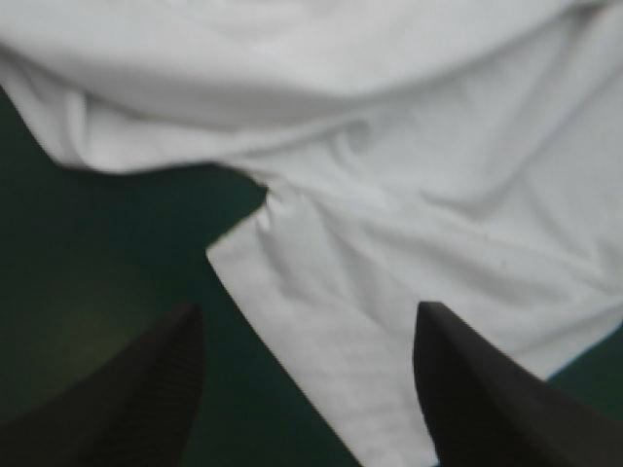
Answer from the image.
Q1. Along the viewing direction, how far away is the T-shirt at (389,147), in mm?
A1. Maybe 285 mm.

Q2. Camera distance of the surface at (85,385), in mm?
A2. Around 79 mm.

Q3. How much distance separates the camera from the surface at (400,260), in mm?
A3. Maybe 282 mm.

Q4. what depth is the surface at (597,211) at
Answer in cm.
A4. I'd estimate 29.4 cm.

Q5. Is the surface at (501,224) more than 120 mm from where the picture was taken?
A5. Yes.

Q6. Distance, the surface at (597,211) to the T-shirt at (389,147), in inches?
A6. I get 5.2 in.

